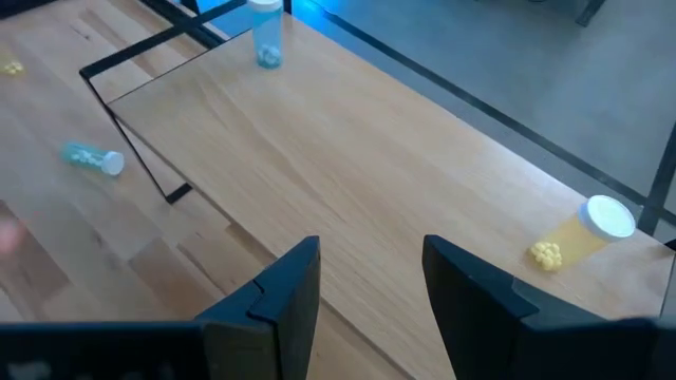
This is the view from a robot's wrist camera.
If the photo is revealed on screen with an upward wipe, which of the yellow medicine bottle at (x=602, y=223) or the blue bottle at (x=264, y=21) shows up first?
the yellow medicine bottle
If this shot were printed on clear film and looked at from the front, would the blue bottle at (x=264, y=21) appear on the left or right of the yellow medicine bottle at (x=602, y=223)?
left
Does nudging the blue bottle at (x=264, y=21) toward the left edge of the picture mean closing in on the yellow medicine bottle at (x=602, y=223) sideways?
no
